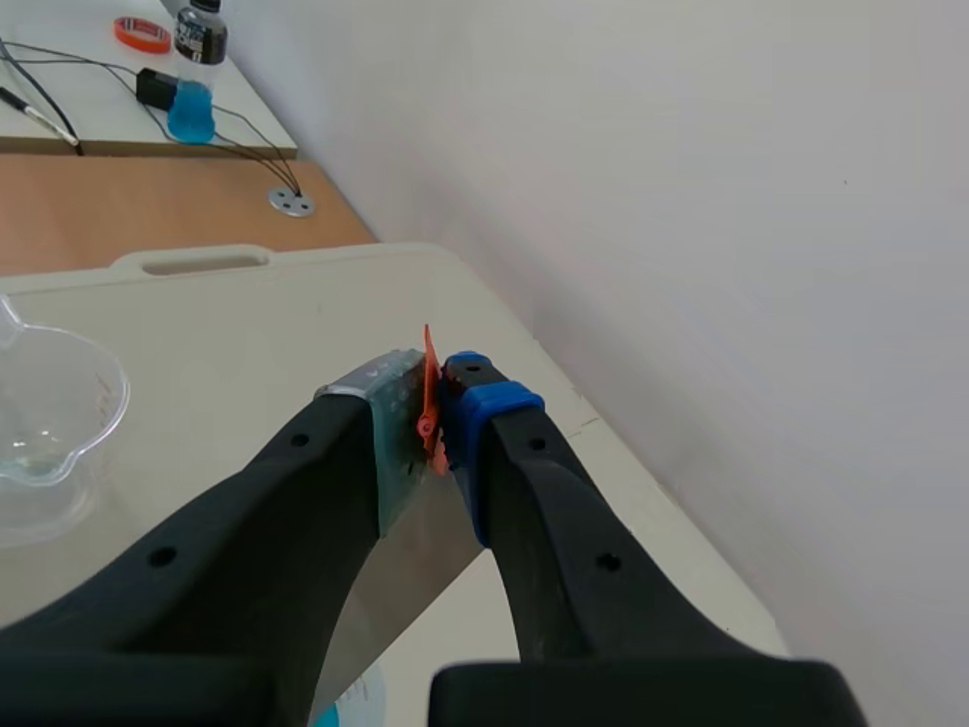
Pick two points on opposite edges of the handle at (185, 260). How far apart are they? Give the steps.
True size ~ 12.6 cm
Opposite edges: (111, 266), (272, 255)
Size in the image = sqrt((272 - 111)**2 + (266 - 255)**2) = 161 px
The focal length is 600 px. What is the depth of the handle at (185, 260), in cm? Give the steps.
Distance = focal length * true size / size in the image = 600 * 12.6 / 161 = 47.0 cm
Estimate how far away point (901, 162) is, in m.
0.480
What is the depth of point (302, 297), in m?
0.509
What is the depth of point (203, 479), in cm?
36.8
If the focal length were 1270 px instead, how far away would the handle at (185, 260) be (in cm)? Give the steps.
Distance = focal length * true size / size in the image = 1270 * 12.6 / 161 = 99.4 cm
